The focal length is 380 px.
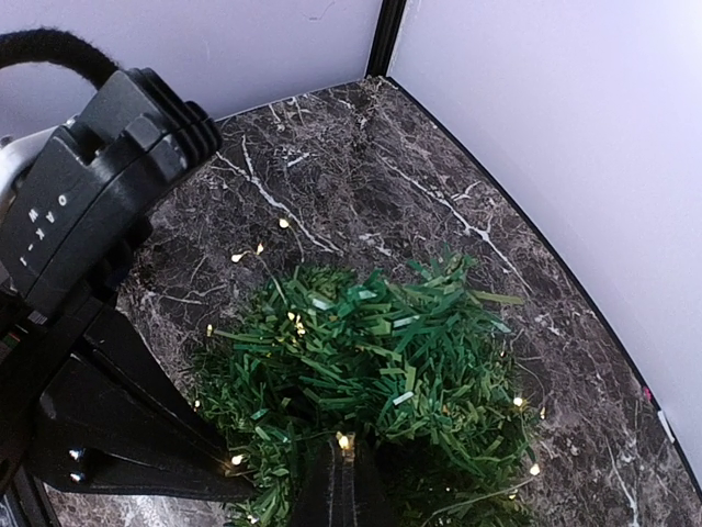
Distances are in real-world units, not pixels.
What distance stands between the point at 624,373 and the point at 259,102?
71.9 cm

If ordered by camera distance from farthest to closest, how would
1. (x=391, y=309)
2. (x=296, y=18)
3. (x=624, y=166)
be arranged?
(x=296, y=18)
(x=624, y=166)
(x=391, y=309)

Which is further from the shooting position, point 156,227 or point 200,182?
point 200,182

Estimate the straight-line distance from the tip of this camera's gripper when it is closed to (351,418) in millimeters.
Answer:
21

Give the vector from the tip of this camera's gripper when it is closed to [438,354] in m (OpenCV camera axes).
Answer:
(0.027, -0.027, 0.006)

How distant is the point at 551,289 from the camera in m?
0.464

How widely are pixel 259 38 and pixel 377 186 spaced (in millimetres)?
292

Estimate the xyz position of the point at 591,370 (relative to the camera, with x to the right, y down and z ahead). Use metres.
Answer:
(0.337, 0.142, 0.414)

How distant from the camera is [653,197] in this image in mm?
349

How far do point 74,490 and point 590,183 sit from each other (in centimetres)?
57.8

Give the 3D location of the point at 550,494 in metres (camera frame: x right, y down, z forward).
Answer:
(0.241, 0.265, 0.331)

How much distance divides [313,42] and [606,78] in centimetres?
44.9

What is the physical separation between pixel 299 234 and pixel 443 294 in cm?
36.2

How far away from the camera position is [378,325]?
10.0cm

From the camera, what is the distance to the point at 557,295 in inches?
18.11

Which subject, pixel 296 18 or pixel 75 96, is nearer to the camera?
pixel 75 96

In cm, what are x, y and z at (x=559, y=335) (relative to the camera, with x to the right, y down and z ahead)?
(28.8, 9.3, 43.2)

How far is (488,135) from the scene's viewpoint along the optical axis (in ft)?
1.780

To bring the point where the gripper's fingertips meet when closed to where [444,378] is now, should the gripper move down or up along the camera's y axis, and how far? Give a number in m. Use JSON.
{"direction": "up", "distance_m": 0.021}

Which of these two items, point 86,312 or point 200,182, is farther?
point 200,182

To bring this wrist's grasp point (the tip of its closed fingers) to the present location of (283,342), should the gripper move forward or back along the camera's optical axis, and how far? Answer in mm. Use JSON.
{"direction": "forward", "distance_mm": 34}

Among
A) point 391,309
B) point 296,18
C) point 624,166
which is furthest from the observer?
point 296,18

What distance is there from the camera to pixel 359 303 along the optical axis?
0.099 m

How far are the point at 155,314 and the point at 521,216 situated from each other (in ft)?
1.691

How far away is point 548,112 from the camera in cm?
43.4

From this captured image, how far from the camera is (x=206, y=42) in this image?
0.444 m

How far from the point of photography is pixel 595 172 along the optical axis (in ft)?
1.348
